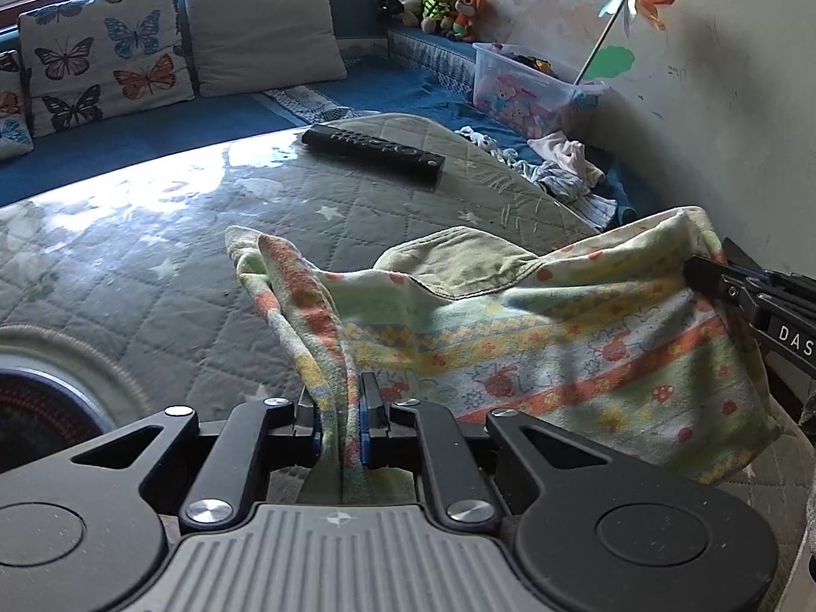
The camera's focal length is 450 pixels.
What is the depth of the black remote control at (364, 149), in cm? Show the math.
Real size ≈ 16.4 cm
Edge pixels: (303, 133), (442, 170)
Size in the image = √((442 − 303)² + (170 − 133)²) = 144 px
Distance from the camera = focal length × real size ÷ size in the image = 450 × 16.4 ÷ 144 = 51.2 cm
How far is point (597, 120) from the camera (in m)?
1.325
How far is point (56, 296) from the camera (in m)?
0.298
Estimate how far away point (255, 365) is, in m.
0.274
